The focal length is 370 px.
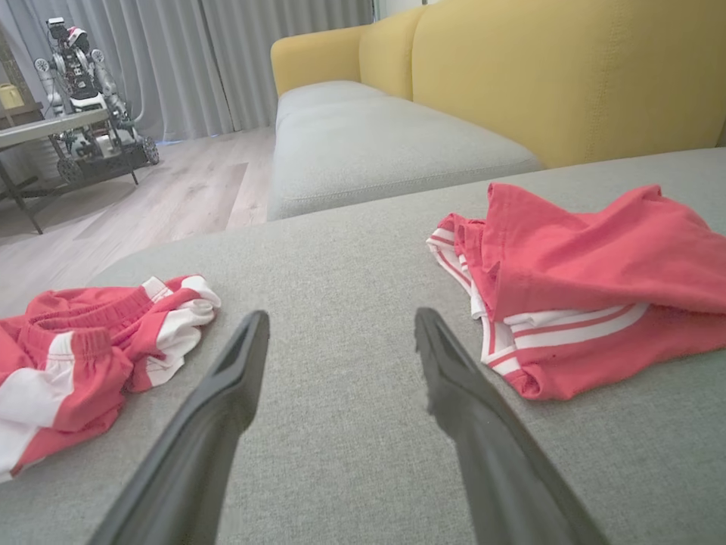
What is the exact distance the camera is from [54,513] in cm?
19.8

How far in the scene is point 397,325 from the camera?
0.934ft

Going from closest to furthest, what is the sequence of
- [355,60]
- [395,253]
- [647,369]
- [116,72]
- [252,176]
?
1. [647,369]
2. [395,253]
3. [252,176]
4. [355,60]
5. [116,72]

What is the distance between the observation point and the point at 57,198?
2.187 meters

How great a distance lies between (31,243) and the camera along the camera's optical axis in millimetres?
1588

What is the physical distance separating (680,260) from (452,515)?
221 millimetres

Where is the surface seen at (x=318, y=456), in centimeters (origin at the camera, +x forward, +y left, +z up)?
(21.4, 2.6, -10.5)

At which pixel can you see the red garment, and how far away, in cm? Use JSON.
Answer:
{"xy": [611, 273], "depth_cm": 24.1}

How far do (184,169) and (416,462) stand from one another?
106.58 inches

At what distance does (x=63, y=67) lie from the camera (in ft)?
7.076

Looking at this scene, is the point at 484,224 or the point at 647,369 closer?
the point at 647,369

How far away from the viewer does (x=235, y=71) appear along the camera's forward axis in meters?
3.405

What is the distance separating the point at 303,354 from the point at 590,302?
0.620ft

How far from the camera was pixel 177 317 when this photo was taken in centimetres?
27.0

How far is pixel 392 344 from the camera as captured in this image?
27.1 centimetres

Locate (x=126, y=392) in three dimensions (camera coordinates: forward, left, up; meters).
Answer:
(0.260, 0.173, -0.088)

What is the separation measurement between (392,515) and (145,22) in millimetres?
4175

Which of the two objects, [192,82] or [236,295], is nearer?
[236,295]
